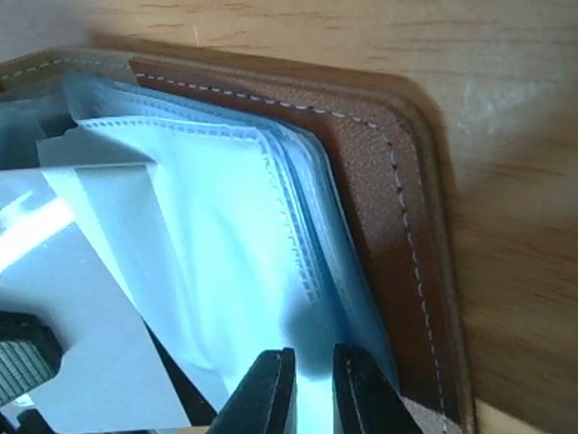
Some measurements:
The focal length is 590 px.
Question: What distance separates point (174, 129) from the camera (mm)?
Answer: I'd estimate 91 millimeters.

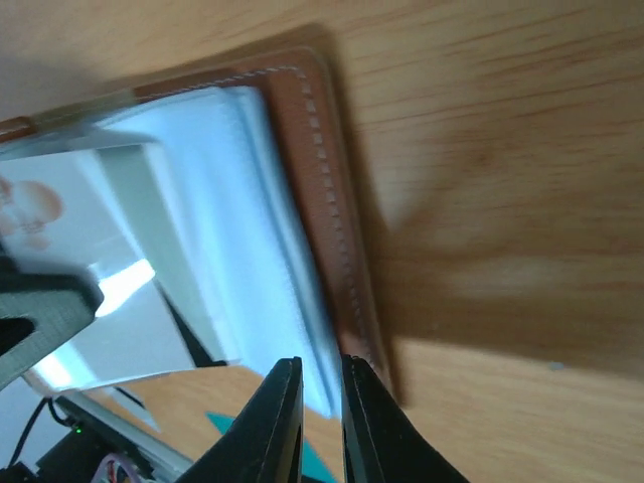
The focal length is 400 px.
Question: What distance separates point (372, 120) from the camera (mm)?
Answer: I'd estimate 71 millimeters.

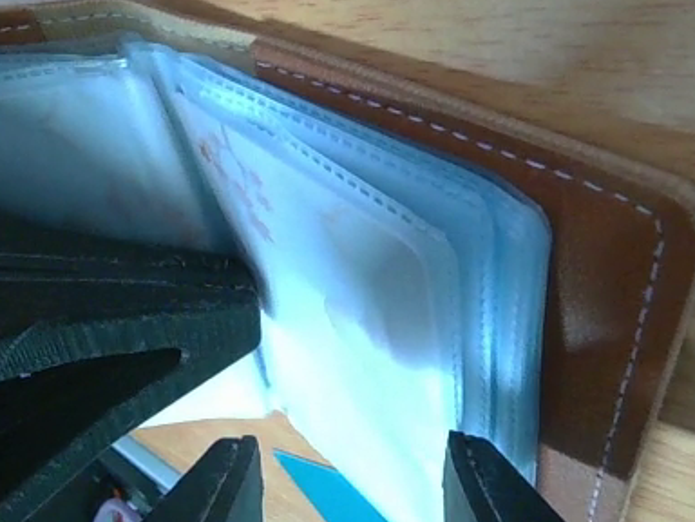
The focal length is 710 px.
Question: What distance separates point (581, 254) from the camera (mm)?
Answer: I'd estimate 73 millimeters.

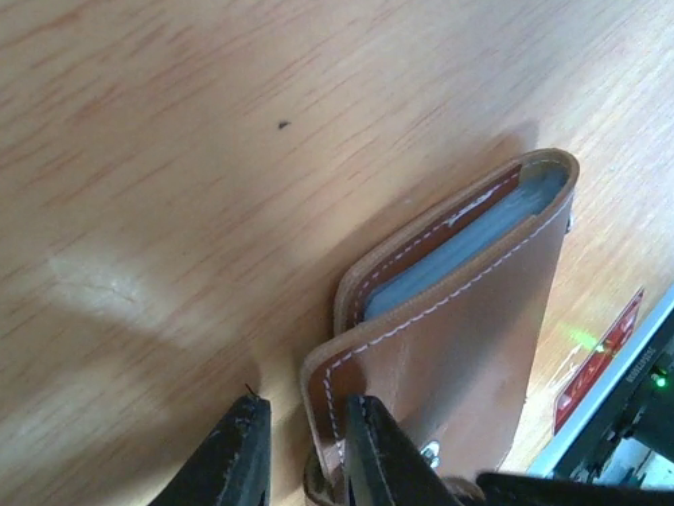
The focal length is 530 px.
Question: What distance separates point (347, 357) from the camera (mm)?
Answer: I'd estimate 87 millimeters.

